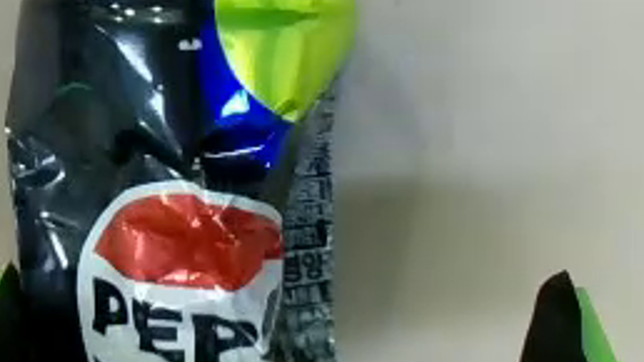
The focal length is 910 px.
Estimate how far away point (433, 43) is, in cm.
17.0
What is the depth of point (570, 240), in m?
0.180
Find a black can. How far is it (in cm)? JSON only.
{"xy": [173, 93], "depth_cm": 11.9}
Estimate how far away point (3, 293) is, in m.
0.140
